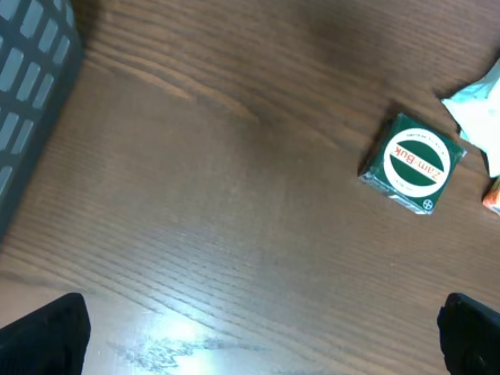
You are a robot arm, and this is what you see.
Input: how far ahead of the gripper tips is the teal packet at column 409, row 169 along its axis
Roughly is fine.
Output: About 20 cm.
Input: how much further does the gripper need to advance to be level with the snack bag at column 499, row 109
Roughly is fine.
Output: About 23 cm.
Input: Find the left/right offset of the teal packet at column 409, row 169 relative to the tips of the gripper. Roughly is fine.
Output: Right: 12 cm.
Input: Relative to the hand, does the snack bag at column 499, row 109 fall on the left or right?
Output: Right.
